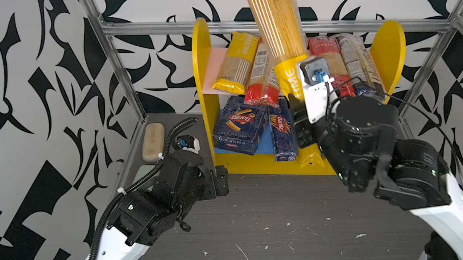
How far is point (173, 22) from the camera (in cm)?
95.3
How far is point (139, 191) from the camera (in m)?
0.48
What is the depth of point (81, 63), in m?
0.87
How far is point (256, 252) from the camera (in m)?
0.84
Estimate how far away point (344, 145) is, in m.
0.33
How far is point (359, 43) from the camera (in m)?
0.82
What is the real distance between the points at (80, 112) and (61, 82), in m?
0.11
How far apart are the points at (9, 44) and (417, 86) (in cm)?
131.6
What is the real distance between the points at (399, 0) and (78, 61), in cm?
105.0
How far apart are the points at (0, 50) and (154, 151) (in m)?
0.54
